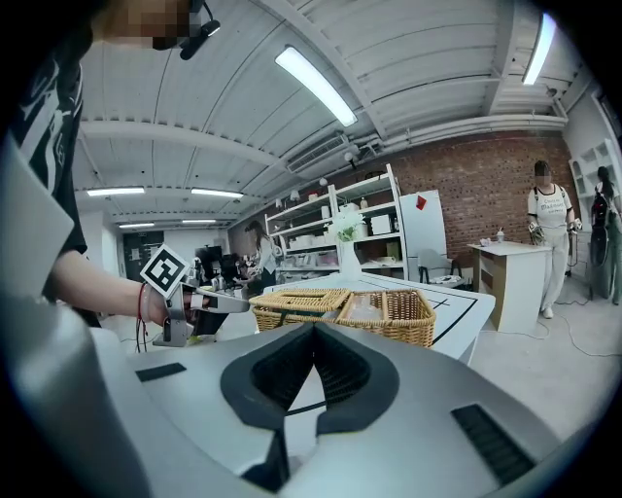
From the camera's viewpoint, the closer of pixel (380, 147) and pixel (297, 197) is pixel (380, 147).
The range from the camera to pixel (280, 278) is 3.5 m.
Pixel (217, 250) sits 5.4 m from the camera.
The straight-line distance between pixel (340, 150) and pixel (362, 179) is 0.7 m.
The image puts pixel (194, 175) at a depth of 2.5 m.
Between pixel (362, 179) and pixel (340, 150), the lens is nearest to pixel (340, 150).
